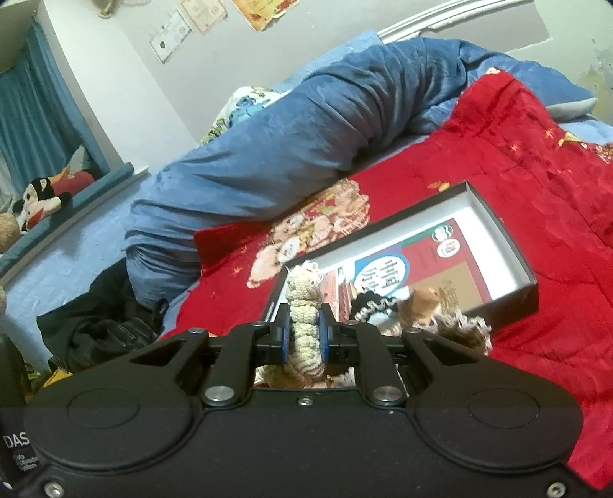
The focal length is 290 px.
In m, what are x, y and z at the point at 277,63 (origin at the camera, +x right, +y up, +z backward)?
(-0.125, 0.810, -1.107)

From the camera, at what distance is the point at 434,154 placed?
0.56 meters

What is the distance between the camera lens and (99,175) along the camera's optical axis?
1.10 meters

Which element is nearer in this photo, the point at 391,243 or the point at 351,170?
the point at 391,243

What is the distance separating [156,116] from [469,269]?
62.87 inches

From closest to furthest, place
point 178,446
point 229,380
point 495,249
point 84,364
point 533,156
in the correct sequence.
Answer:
point 178,446
point 229,380
point 495,249
point 533,156
point 84,364

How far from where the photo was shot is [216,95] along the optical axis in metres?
1.29

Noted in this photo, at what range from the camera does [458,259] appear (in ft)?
0.96

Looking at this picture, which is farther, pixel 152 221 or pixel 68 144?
pixel 68 144

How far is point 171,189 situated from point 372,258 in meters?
0.62

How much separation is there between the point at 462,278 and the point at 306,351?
223mm

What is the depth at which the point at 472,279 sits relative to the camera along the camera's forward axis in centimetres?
25.7

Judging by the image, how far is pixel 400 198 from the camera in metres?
0.50

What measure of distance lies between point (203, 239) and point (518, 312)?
711 mm

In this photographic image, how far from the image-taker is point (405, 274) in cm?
33.2

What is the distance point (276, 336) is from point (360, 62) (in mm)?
720

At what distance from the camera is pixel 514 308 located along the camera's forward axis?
0.18 metres

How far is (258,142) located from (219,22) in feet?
3.06

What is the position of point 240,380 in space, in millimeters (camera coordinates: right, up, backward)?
(-16, -33, -62)

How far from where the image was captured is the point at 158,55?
3.985ft

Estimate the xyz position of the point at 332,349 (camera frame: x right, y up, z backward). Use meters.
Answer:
(0.009, -0.037, -0.093)

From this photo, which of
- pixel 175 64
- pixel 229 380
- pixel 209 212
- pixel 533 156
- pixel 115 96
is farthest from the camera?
pixel 175 64

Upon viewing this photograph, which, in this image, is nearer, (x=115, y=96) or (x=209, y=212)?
(x=209, y=212)
